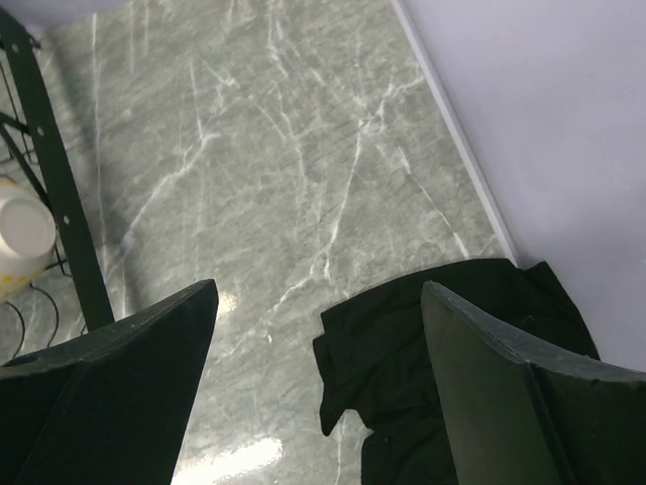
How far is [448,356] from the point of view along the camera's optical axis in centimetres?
11.5

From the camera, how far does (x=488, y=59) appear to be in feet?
1.229

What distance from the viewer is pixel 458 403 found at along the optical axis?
10.7 cm

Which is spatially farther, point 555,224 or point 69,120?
point 69,120

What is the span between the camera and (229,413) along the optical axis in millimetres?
400

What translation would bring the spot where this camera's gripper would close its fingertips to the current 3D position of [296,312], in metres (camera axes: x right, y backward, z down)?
(-0.030, -0.263, 0.056)

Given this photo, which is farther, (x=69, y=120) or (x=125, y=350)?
(x=69, y=120)

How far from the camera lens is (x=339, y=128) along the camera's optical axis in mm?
437

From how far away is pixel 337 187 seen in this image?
428 mm

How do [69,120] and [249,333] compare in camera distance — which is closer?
[249,333]

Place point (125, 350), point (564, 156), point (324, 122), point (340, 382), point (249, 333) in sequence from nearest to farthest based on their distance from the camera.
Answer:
point (125, 350), point (564, 156), point (340, 382), point (249, 333), point (324, 122)

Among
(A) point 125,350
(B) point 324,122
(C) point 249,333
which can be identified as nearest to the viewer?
(A) point 125,350

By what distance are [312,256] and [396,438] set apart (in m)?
0.197

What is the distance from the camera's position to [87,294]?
0.376 metres

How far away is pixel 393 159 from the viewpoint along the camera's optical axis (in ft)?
1.414

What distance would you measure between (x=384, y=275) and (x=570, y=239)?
0.176m

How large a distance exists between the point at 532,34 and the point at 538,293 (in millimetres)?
234

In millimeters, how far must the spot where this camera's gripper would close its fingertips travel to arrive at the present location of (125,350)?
76

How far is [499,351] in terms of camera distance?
0.083 metres

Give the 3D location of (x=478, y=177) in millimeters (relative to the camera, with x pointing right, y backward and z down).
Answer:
(160, -428, -68)

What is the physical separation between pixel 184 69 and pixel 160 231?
0.188 meters

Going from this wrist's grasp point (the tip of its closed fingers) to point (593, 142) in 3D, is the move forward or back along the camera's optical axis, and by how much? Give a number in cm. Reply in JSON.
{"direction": "forward", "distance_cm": 13.9}

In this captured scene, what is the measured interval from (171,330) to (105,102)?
17.29 inches

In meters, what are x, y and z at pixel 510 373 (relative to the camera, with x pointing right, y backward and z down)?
(0.035, -0.077, 0.026)

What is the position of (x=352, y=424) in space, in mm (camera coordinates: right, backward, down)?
(22, -396, 185)

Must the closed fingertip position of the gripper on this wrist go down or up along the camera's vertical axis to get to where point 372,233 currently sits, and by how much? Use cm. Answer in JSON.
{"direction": "up", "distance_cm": 2.5}

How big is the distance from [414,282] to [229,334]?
19.7 cm
